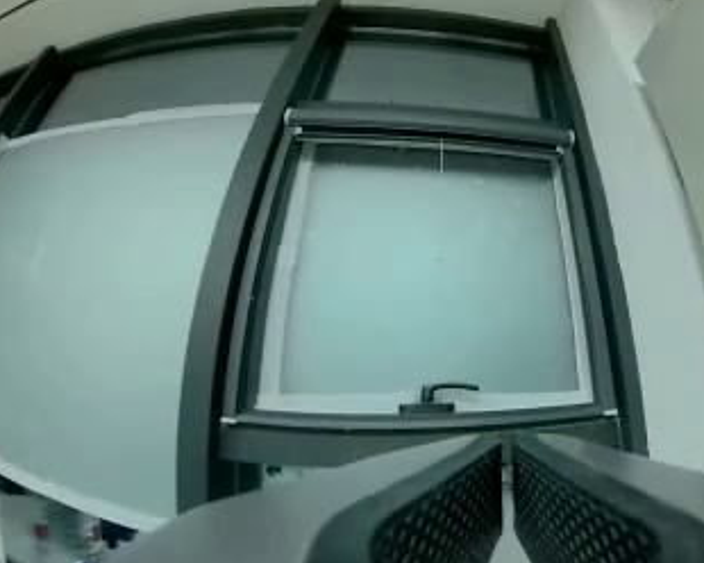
Prompt: Pixel (473, 239) is how far from the camera, in inches?
Response: 33

Prompt: screen visible?
Response: Yes.

Prompt: Work out how far pixel (577, 137) is from the camera's viewpoint. Give it in inches.
Response: 31

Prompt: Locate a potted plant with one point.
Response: Not in view.

